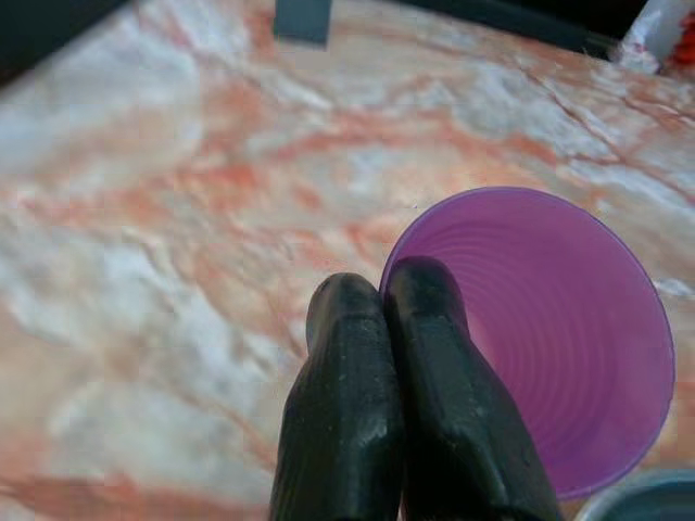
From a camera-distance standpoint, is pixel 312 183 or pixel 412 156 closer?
pixel 312 183

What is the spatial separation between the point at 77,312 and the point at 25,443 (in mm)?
69

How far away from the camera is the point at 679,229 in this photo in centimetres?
40.5

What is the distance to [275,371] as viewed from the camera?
23.4cm

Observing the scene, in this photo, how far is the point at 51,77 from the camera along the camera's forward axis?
37.7 centimetres

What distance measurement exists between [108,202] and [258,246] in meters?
0.105

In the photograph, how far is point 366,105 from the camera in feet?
1.476

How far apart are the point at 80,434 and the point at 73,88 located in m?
0.309

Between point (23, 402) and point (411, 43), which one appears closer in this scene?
point (23, 402)

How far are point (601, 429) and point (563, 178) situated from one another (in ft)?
1.205

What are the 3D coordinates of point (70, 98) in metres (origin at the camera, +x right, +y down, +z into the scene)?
(-0.231, -0.137, 0.363)

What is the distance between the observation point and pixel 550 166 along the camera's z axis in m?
0.439

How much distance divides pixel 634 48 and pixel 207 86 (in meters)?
1.291

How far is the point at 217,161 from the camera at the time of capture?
0.343 meters

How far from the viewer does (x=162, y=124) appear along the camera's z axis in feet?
1.186

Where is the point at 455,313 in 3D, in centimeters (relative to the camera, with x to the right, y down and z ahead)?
(2.0, 0.9, 8.2)

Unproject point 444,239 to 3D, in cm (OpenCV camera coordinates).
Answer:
(2.9, -0.7, 13.3)

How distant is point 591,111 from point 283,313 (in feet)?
1.682

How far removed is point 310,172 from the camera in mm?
356

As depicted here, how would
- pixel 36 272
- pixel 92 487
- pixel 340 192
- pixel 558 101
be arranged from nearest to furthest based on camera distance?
pixel 92 487, pixel 36 272, pixel 340 192, pixel 558 101

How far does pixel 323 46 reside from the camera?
531 mm

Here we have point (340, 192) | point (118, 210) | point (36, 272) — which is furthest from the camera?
point (340, 192)

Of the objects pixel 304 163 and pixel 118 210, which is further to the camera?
pixel 304 163
